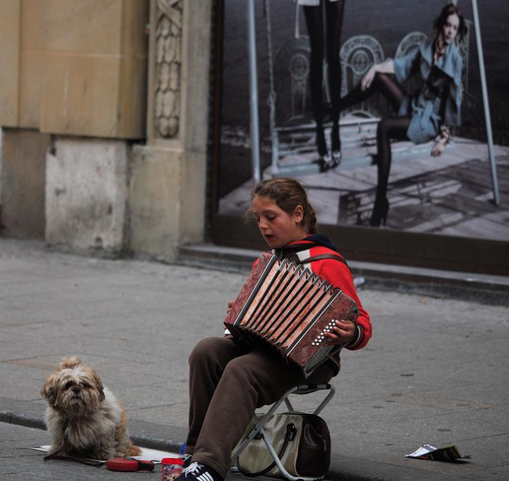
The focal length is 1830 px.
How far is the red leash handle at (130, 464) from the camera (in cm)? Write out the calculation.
Edge pixels: (105, 464), (154, 464)
True size ≈ 23.8 cm
Size in the image = 154 - 105 = 49 px
Distance = focal length * true size / size in the image = 1830 * 23.8 / 49 = 888.9 cm
